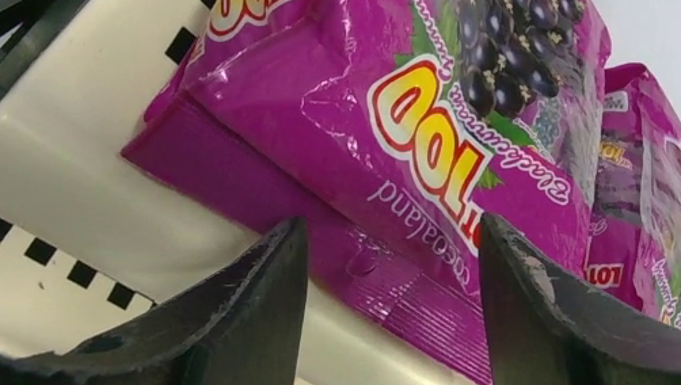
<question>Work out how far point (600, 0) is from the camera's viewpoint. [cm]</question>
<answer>Roughly 48.4cm.</answer>
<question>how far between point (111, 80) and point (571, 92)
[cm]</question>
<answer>Roughly 14.0cm.</answer>
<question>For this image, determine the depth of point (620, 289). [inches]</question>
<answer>Roughly 7.7in.</answer>
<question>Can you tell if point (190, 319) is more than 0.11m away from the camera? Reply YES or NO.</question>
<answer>NO.</answer>
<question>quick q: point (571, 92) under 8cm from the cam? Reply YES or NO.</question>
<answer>NO.</answer>
